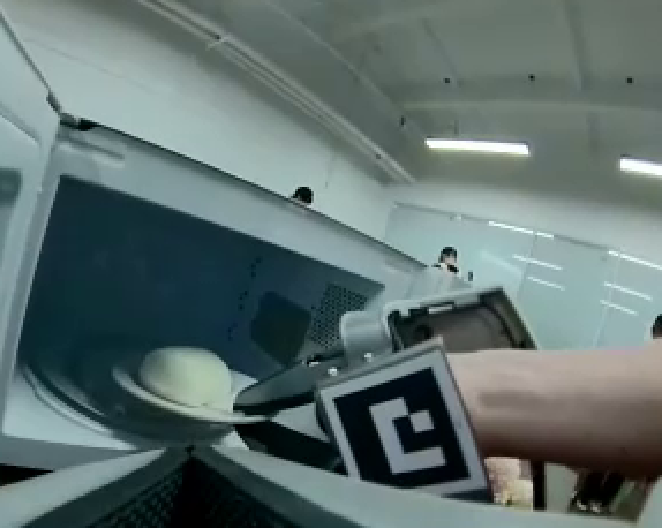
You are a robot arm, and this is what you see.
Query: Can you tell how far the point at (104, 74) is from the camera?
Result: About 258.2 cm
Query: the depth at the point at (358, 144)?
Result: About 487.9 cm
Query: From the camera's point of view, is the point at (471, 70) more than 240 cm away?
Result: Yes
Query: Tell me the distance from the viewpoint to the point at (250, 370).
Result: About 44.3 cm
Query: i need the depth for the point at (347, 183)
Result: About 513.7 cm
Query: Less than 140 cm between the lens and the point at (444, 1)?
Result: No
